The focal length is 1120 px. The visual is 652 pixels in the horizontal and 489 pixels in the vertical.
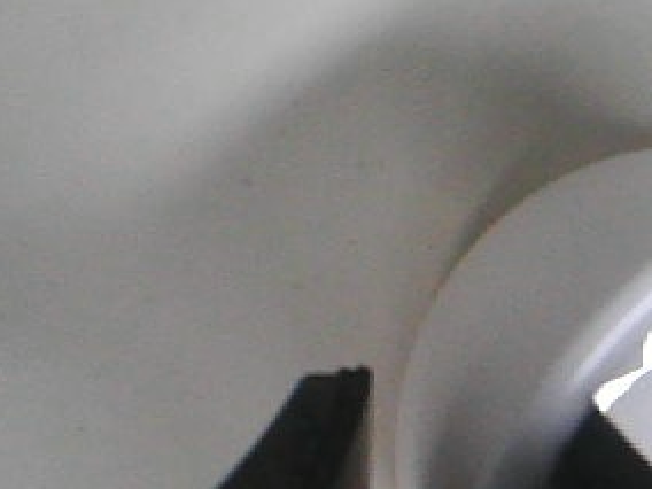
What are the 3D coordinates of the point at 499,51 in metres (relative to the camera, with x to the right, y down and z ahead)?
(0.027, -0.030, 0.172)

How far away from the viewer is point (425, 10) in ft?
0.559

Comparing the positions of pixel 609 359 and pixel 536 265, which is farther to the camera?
pixel 536 265

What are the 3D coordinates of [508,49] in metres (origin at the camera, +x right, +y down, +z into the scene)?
(0.028, -0.030, 0.172)

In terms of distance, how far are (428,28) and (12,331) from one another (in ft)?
0.245

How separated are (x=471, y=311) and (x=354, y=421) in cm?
5.5

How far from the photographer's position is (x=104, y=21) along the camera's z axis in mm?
164

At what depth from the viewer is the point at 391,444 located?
17.3 centimetres

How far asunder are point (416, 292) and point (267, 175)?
29 millimetres

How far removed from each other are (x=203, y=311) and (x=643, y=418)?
0.229 ft

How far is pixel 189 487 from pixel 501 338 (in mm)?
62

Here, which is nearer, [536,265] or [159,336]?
[536,265]

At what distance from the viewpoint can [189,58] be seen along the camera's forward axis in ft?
0.543

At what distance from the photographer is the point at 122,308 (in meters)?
0.166

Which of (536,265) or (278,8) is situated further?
(278,8)

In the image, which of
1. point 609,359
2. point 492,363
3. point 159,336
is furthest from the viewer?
point 159,336

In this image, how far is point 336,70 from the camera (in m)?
0.169

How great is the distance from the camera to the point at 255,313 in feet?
0.554

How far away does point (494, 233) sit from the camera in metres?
0.171

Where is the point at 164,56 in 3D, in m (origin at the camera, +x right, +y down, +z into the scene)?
(-0.023, -0.027, 0.165)

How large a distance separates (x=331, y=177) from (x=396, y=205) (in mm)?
11

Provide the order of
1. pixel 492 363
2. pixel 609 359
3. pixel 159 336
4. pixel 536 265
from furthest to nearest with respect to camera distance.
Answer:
pixel 159 336 → pixel 536 265 → pixel 492 363 → pixel 609 359

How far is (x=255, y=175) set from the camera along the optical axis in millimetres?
168
